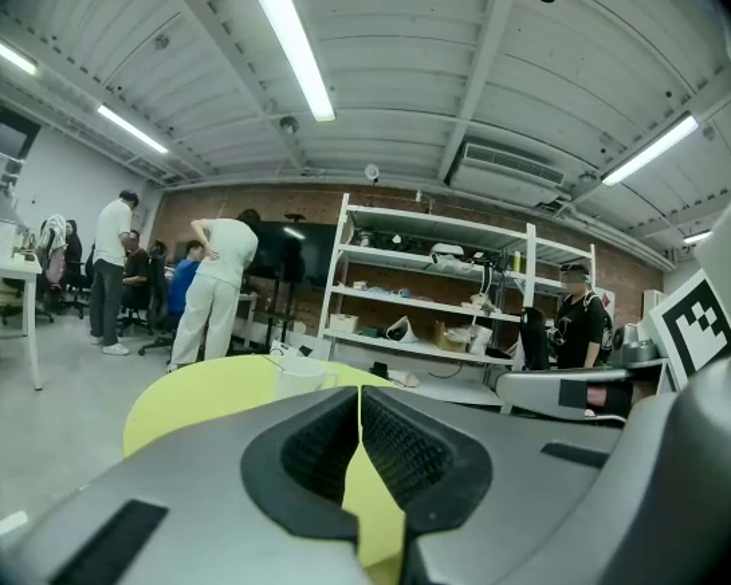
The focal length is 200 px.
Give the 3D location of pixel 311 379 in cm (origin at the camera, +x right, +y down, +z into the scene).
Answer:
(-10.1, 16.4, 36.2)

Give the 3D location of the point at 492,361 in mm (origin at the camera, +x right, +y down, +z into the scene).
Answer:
(1337, 728, 1896)

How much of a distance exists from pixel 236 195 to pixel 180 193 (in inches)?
76.90

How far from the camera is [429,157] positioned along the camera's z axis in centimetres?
258.5

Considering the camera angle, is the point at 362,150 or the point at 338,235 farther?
the point at 362,150

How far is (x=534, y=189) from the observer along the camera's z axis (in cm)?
216.8

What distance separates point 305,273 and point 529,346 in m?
2.558

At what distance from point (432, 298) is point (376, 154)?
2.284 metres

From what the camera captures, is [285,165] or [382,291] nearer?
[382,291]

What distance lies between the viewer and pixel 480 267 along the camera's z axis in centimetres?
194.5

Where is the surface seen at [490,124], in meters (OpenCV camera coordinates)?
(1.439, -1.914, 1.714)

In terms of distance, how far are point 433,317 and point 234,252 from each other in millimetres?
2440

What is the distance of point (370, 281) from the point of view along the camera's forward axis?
276.0 centimetres

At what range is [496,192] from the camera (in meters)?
2.520

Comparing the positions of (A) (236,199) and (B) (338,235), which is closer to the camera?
(B) (338,235)

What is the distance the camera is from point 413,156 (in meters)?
2.624

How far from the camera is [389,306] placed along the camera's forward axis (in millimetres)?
2721

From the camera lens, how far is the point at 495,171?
2133 mm

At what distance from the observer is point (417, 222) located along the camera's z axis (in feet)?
7.249

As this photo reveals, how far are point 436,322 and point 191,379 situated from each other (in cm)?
220.1

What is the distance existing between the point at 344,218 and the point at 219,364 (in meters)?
1.915
